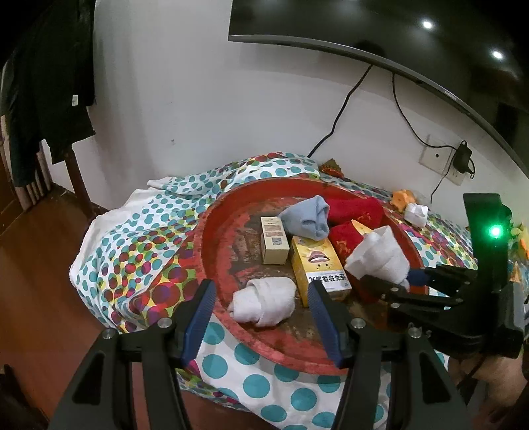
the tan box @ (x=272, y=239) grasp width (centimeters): 3.3
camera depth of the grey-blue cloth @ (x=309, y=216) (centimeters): 22.6
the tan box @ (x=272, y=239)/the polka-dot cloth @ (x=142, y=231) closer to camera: tan box
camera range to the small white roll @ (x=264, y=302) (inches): 6.9
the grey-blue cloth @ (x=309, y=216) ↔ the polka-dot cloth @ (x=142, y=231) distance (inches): 14.9
